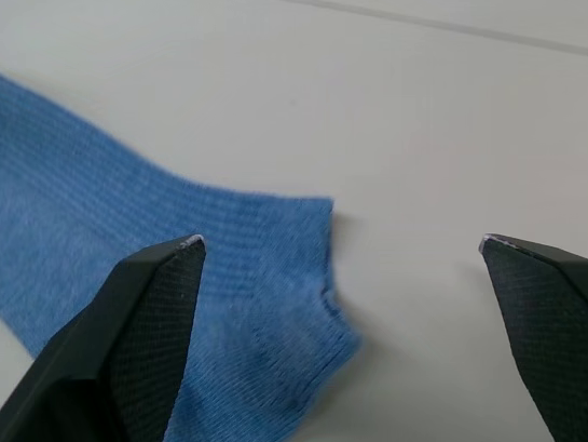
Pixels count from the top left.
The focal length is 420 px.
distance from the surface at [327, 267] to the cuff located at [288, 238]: 16 mm
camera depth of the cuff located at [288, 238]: 143 mm
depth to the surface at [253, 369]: 123 mm
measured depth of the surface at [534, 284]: 79 mm
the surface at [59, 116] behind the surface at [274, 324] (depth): 60 mm
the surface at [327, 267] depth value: 139 mm
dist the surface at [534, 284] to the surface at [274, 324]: 74 mm
